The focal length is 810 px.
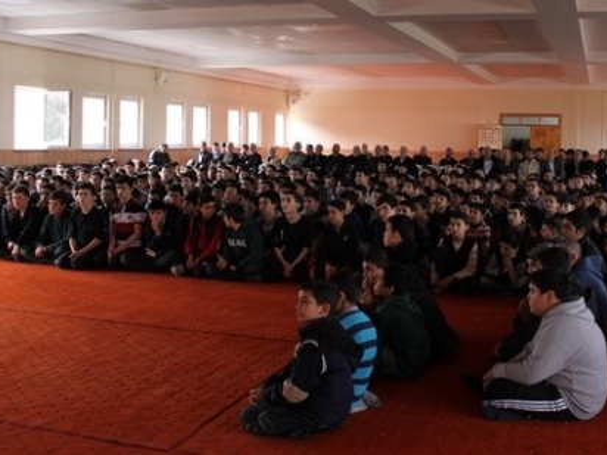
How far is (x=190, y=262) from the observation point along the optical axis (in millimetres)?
8687

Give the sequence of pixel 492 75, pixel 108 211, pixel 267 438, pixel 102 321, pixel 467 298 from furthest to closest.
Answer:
pixel 492 75 > pixel 108 211 > pixel 467 298 > pixel 102 321 > pixel 267 438

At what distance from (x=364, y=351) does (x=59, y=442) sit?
1.51m

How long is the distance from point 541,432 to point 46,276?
5.95 m

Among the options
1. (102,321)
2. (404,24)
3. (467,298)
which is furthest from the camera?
(404,24)

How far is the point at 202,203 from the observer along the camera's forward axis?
344 inches

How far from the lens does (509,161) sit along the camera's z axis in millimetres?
16778

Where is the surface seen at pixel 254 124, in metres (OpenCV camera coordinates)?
(-1.45, -3.06, 24.22)

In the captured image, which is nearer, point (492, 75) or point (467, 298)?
point (467, 298)

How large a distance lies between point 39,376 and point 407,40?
10.1 metres

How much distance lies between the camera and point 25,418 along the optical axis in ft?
13.9

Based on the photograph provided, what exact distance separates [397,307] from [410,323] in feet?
0.43

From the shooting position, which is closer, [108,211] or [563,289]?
[563,289]

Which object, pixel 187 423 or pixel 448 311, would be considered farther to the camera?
pixel 448 311

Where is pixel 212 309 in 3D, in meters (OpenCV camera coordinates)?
(-0.76, 0.70, 6.95)

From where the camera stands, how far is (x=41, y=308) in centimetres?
689

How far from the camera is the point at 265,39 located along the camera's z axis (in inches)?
618

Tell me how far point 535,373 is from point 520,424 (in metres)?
0.33

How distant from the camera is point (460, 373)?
16.7 ft

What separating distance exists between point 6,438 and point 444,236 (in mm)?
5075

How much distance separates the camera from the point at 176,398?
455 cm

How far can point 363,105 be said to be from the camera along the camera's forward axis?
26070 millimetres

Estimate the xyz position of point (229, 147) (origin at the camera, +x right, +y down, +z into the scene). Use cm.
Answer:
(-162, -174, 1788)
